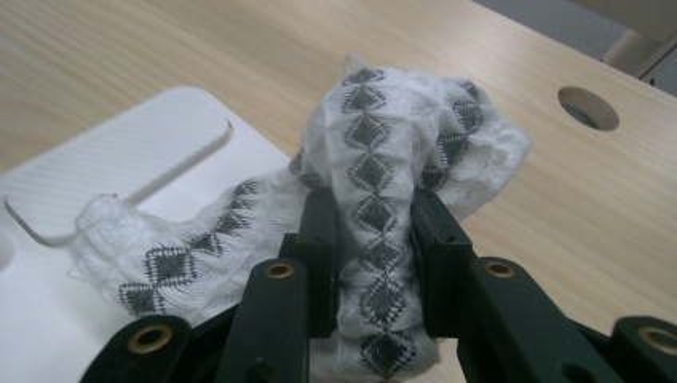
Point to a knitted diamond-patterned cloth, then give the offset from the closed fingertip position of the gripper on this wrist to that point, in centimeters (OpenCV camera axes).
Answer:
(376,160), offset (0.1, -1.4, -2.6)

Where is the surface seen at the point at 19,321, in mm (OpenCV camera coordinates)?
(-105, 43, 114)

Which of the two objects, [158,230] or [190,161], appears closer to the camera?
[158,230]

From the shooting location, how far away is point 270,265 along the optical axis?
0.232ft

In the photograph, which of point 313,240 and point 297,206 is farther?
point 297,206

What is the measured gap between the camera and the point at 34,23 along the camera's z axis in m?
0.215

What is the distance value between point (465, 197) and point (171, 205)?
115 millimetres

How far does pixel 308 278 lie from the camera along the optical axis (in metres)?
0.073

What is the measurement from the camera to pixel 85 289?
4.81 inches

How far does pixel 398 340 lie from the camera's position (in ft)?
0.247

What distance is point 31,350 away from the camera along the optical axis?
0.362ft

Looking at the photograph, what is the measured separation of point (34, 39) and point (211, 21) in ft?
0.343

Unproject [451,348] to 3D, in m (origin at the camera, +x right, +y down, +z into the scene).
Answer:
(0.045, 0.063, 0.138)

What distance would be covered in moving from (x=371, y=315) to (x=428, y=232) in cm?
2.2

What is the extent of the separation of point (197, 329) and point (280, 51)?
21.7 centimetres

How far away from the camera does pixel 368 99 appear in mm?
91

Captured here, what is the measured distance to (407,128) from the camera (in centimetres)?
8.9

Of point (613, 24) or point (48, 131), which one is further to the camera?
point (613, 24)
